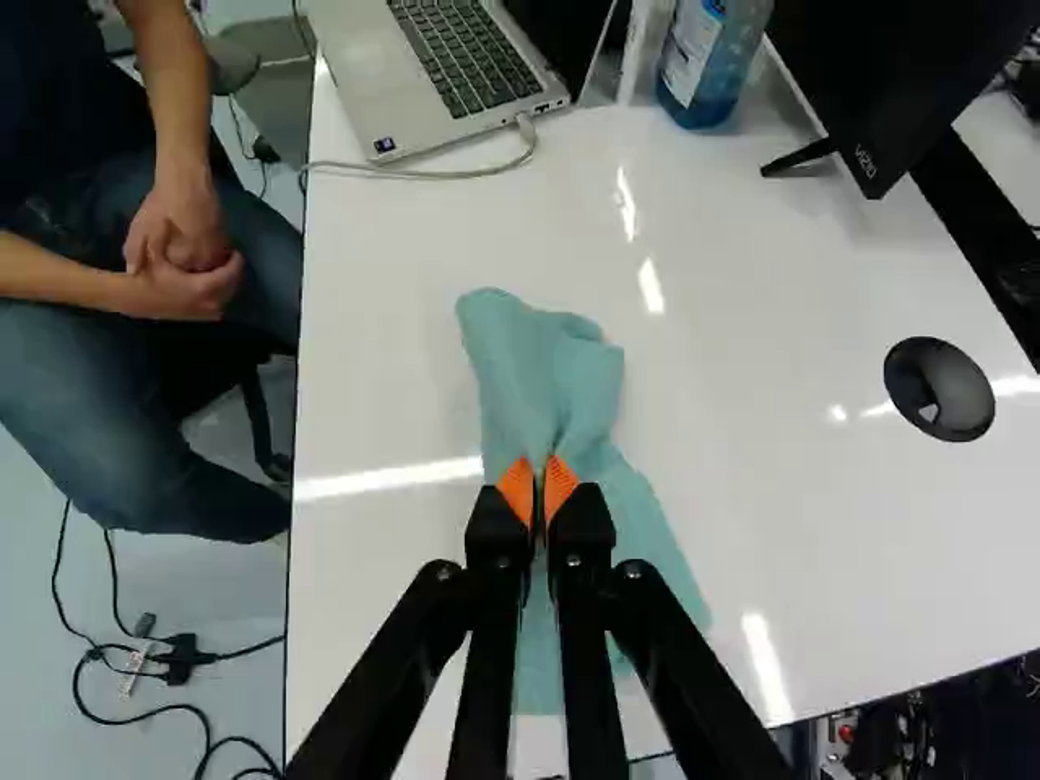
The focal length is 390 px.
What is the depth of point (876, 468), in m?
0.28
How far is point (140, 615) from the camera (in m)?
0.93
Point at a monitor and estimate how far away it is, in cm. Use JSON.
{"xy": [912, 75], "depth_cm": 26.4}
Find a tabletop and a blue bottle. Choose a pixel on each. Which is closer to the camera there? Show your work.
Tabletop: pixel (779, 489), depth ≈ 27.2 cm
Blue bottle: pixel (709, 60), depth ≈ 34.5 cm
Comparison: 27.2 < 34.5
Closer: tabletop
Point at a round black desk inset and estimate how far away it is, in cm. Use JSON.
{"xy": [940, 387], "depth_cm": 29.7}
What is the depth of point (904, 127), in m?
0.28
